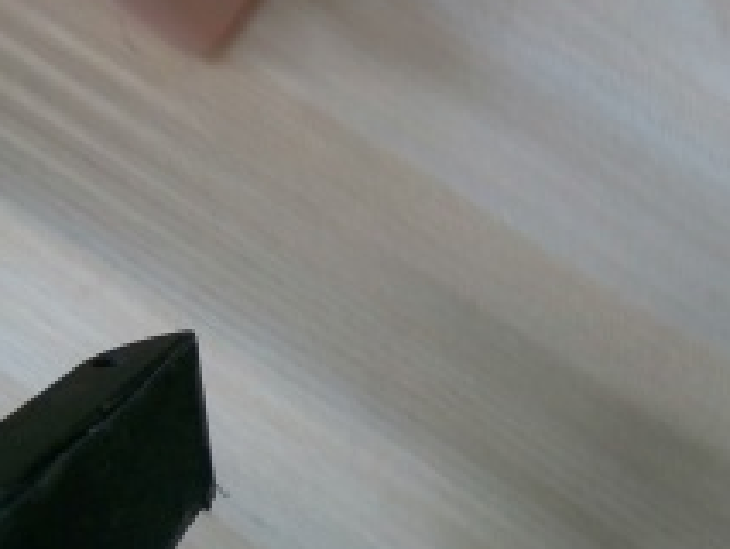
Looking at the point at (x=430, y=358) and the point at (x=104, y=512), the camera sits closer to the point at (x=104, y=512).
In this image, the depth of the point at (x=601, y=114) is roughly 5.7 in.
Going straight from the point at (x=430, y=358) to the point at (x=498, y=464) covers 1.0 in.
